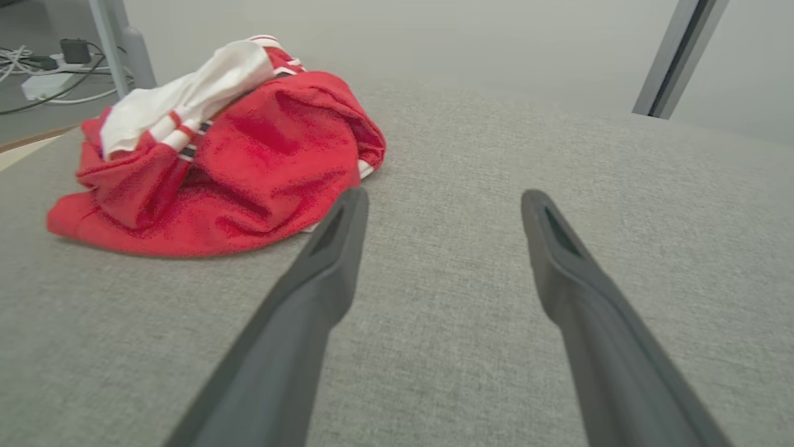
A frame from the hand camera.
Determine the length of the garment. (Unit: meters) A rough figure will do. Number only.
Answer:
0.16
From where this photo was taken, how far away is the garment, in meters? A rough figure will do. Number only.
Answer:
0.20
